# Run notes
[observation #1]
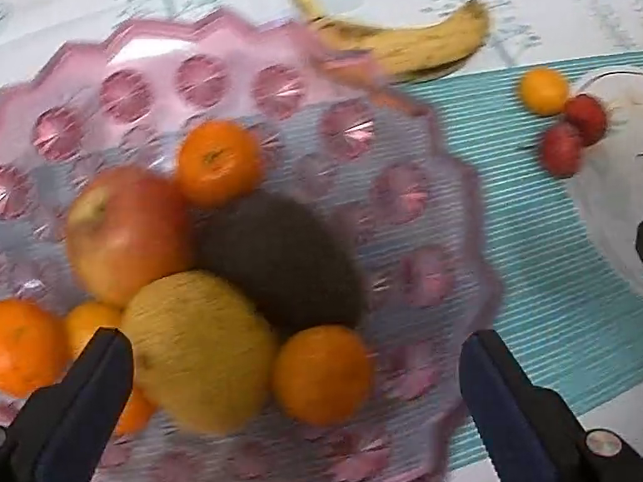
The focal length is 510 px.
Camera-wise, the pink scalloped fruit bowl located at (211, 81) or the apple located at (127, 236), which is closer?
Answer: the apple
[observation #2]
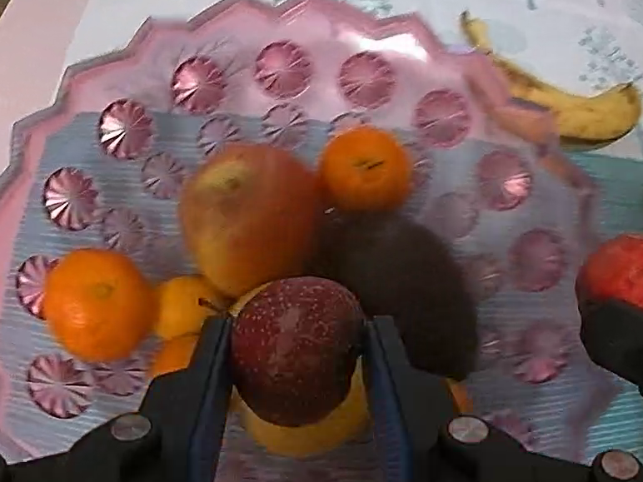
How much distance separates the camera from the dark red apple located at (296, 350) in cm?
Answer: approx. 10.2cm
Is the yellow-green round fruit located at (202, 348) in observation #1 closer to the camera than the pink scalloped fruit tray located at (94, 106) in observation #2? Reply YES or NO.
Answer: YES
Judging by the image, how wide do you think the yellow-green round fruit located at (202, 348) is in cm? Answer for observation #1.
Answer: approx. 7.0cm
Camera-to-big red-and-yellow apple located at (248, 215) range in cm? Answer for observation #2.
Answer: approx. 20.3cm
